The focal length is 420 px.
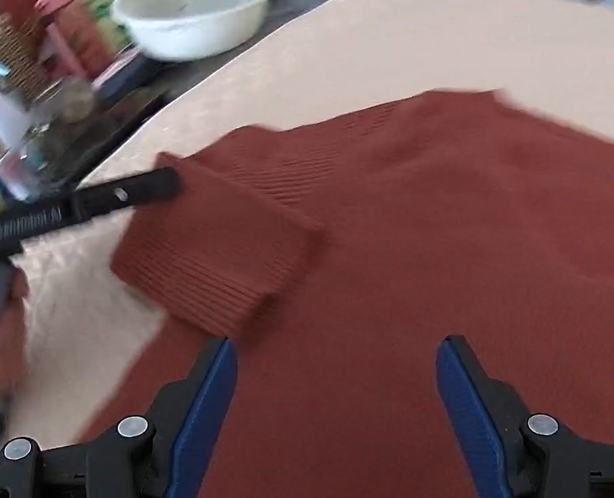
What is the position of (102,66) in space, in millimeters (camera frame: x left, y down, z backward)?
(356, -309, -605)

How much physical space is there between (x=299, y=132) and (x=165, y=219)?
0.398 feet

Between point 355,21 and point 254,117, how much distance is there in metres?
0.208

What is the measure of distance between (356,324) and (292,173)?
116mm

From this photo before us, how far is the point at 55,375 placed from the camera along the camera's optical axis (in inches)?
8.79

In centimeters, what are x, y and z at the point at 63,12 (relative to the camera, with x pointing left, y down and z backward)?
(40.3, -37.9, -51.1)

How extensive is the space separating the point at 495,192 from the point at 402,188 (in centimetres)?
5.0

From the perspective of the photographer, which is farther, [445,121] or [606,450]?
[445,121]

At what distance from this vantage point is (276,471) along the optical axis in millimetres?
146

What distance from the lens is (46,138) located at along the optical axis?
42.0cm

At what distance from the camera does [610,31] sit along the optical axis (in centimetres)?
30.1

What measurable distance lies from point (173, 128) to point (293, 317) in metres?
0.266

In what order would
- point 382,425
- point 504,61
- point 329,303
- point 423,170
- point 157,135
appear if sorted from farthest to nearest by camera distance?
point 157,135 → point 504,61 → point 423,170 → point 329,303 → point 382,425

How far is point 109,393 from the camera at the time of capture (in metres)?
0.204

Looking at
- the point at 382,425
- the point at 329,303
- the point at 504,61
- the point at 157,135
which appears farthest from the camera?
the point at 157,135

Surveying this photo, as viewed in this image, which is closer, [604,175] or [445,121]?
[604,175]

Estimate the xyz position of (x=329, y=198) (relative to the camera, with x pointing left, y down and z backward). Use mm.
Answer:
(-12, -28, -230)

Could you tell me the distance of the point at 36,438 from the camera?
195 millimetres

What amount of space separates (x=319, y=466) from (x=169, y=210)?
16.7 centimetres

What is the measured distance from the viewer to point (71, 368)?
0.731ft

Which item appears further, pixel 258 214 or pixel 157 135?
pixel 157 135

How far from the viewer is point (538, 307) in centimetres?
16.0

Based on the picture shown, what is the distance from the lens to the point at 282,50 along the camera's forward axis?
16.76 inches
